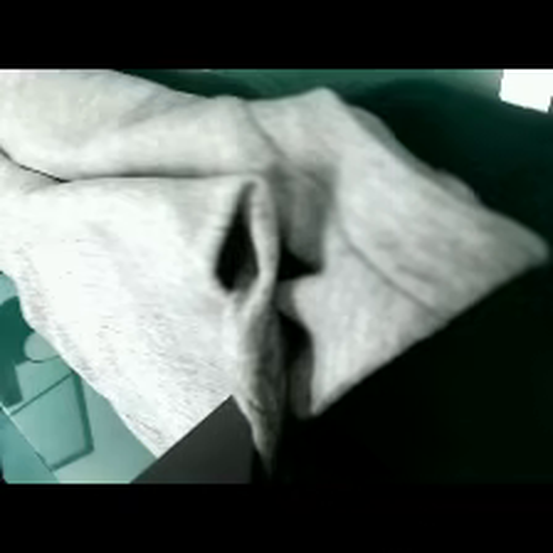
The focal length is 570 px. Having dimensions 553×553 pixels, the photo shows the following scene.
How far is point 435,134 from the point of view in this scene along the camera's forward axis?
139 mm

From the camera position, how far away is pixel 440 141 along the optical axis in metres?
0.139

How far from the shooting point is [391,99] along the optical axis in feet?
0.473

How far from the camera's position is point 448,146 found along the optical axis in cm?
13.8
